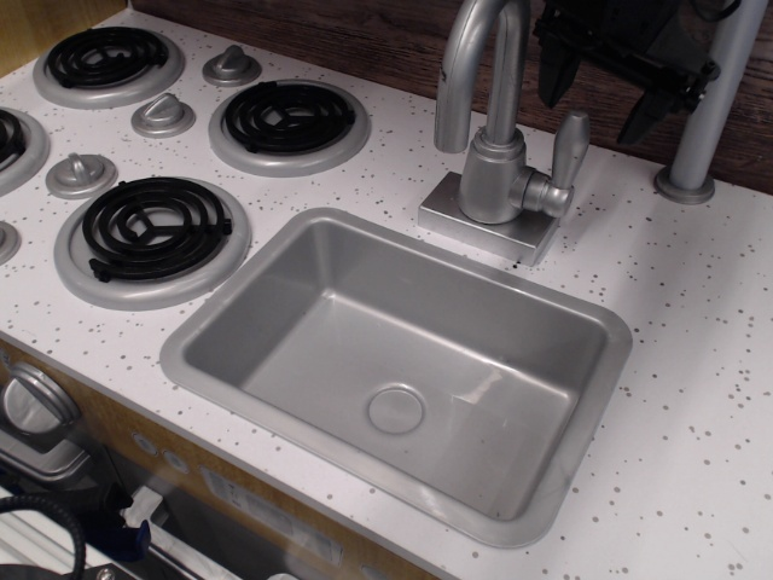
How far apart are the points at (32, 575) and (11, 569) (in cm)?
0.8
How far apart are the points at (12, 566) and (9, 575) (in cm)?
0.4
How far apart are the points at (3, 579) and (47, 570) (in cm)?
1.5
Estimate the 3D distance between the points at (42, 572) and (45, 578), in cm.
0.3
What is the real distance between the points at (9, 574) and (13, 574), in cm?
0.2
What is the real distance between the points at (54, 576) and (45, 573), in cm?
0.4
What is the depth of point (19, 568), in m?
0.266
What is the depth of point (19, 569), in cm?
26.6
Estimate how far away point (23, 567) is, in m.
0.266
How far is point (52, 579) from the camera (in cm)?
26.3
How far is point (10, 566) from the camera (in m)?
0.267
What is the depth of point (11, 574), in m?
0.264
